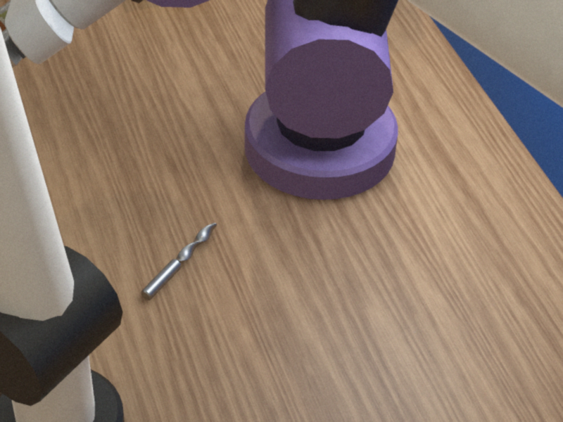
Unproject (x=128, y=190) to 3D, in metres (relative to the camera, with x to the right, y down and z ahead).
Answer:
(-0.137, -0.018, 1.101)

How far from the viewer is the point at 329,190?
1.088m

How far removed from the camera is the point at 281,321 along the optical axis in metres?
0.997

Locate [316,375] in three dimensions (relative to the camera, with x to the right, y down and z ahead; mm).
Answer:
(27, 128, 960)

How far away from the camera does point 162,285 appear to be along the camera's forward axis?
1.013 meters

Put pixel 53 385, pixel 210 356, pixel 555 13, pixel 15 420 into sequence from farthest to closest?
1. pixel 210 356
2. pixel 15 420
3. pixel 53 385
4. pixel 555 13

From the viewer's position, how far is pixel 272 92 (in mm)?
1025

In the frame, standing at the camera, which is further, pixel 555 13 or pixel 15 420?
pixel 15 420

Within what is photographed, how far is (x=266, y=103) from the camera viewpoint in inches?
44.89

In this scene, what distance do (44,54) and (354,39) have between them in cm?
25.2

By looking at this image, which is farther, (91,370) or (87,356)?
(91,370)

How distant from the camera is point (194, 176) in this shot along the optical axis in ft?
3.664

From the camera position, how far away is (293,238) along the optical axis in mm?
1065

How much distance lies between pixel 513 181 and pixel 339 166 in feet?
0.549

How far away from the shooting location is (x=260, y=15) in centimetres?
129.7

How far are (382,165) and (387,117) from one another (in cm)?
5.5

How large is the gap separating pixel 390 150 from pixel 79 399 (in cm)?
39.7

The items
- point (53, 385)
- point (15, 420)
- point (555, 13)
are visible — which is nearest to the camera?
point (555, 13)

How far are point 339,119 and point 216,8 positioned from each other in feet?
1.032

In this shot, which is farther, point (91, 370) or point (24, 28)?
point (24, 28)

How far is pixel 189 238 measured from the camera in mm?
1062

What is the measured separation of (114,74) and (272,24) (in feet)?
0.774

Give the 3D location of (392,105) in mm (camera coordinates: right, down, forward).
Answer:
(108, -102, 1198)
